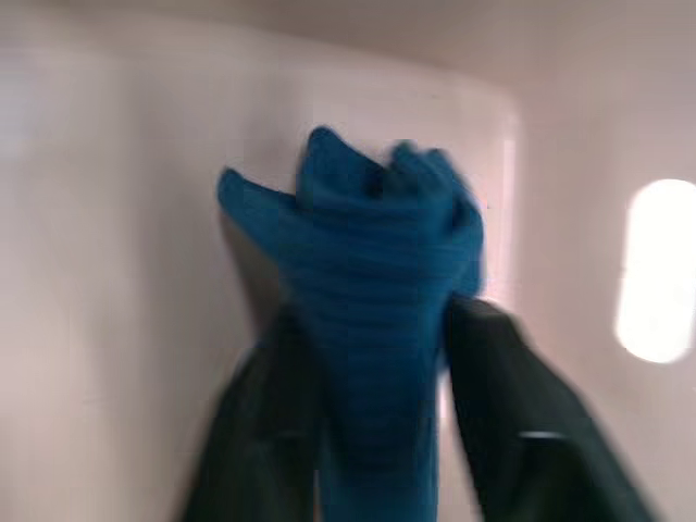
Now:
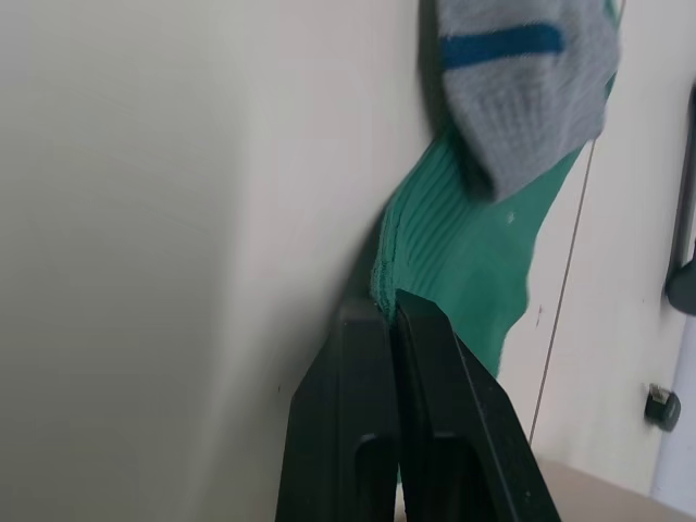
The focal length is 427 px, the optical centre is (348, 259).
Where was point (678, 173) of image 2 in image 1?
out of view
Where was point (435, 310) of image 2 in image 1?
on the gripper
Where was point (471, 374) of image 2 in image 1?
on the gripper
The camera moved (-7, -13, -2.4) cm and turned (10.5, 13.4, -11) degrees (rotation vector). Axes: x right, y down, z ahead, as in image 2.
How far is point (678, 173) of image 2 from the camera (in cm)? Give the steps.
In image 1: out of view, so can't triangulate
Depth by eye: about 36.6 cm
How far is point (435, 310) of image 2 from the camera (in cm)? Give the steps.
In image 1: it moves with the camera, so can't triangulate
Depth by eye: about 8.3 cm
